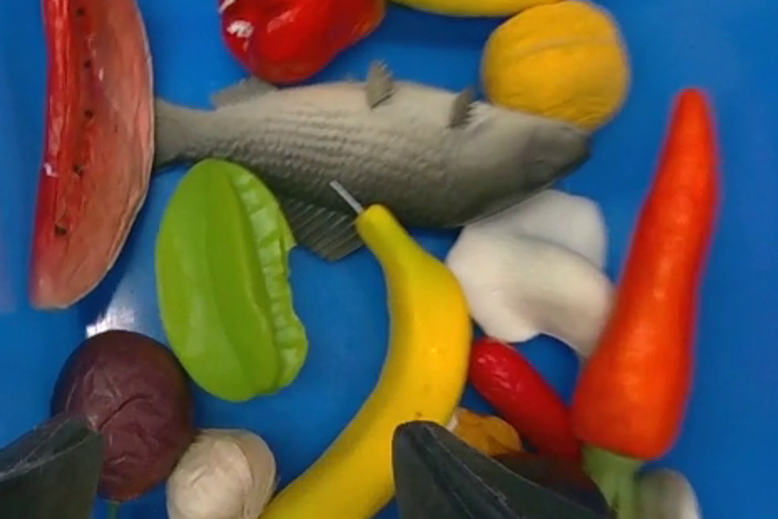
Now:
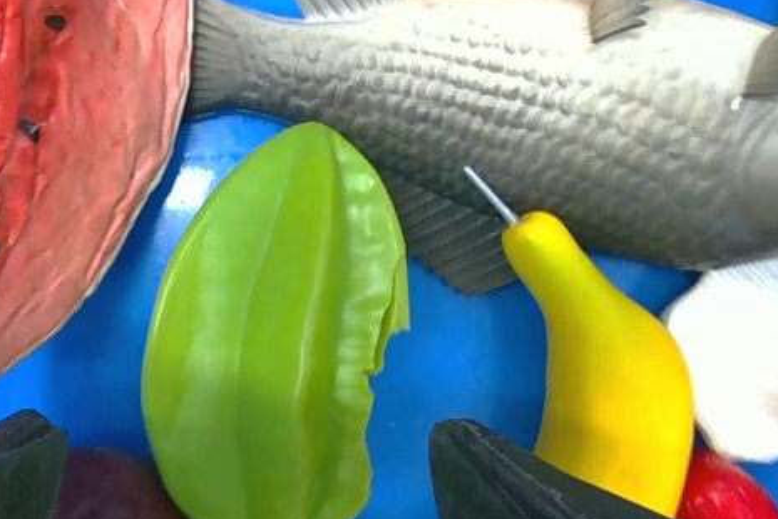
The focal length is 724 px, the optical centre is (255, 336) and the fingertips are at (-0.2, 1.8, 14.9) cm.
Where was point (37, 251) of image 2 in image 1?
[83, 237]
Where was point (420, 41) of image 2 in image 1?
[281, 115]
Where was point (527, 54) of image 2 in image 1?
[338, 117]
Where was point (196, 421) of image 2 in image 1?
[200, 331]
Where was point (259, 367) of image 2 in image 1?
[226, 300]
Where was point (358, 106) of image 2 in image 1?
[252, 153]
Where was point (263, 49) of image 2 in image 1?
[194, 127]
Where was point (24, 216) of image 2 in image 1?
[77, 217]
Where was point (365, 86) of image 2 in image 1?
[254, 142]
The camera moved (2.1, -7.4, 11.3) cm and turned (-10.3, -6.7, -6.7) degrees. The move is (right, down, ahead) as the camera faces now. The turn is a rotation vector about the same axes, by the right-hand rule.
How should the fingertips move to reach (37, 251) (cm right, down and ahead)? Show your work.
Match in image 1: (83, 237)
Lens distortion: small
With the camera's turn undone = (83, 237) rotated by (10.3, 6.7, 6.7) degrees = (186, 88)
Parallax in y = 88 - 251 = -163 px
Pixels from centre = 88 - 336 = -248 px
Depth = (focal length * move down - pixels from centre * move ahead) / parallax = (724 * (-7.4) - (-248) * 11.3) / (-163) = (-5357.6 - (-2802.4)) / (-163) = -2555.2 / (-163) = 15.7 cm
Right of the camera = (x - centre x) * depth / focal length = (37 - 255) * 15.7 / 724 = -4.7 cm
Down from the camera = (y - centre y) * depth / focal length = (251 - 336) * 15.7 / 724 = -1.8 cm
Offset = (right, down, depth) - fingertips = (-4.7, -1.8, 15.7) - (-0.2, 1.8, 14.9) = (-4.5, -3.6, 0.8) cm
Between the fingers? no
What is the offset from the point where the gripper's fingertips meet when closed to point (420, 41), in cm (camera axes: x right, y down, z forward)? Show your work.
Match in image 1: (281, 115)
Lens distortion: small
With the camera's turn undone = (281, 115) rotated by (10.3, 6.7, 6.7) degrees = (408, -31)
Parallax in y = -31 - 41 = -72 px
Pixels from centre = -31 - 336 = -367 px
Depth = (focal length * move down - pixels from centre * move ahead) / parallax = (724 * (-7.4) - (-367) * 11.3) / (-72) = (-5357.6 - (-4147.1)) / (-72) = -1210.5 / (-72) = 16.8 cm
Right of the camera = (x - centre x) * depth / focal length = (420 - 255) * 16.8 / 724 = 3.8 cm
Down from the camera = (y - centre y) * depth / focal length = (41 - 336) * 16.8 / 724 = -6.8 cm
Offset = (right, down, depth) - fingertips = (3.8, -6.8, 16.8) - (-0.2, 1.8, 14.9) = (4.0, -8.6, 1.9) cm
Between the fingers? no
